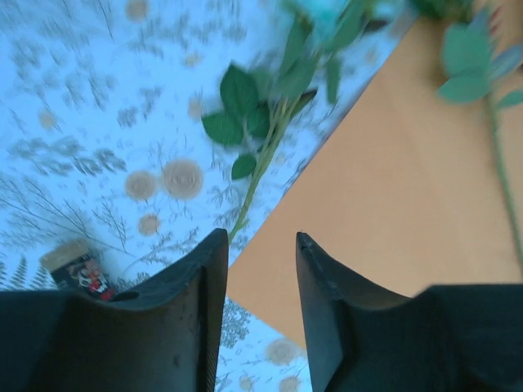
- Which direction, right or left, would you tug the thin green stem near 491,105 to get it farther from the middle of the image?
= right
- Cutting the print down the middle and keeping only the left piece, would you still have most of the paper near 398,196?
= no
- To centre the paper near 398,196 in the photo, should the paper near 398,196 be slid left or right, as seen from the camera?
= left
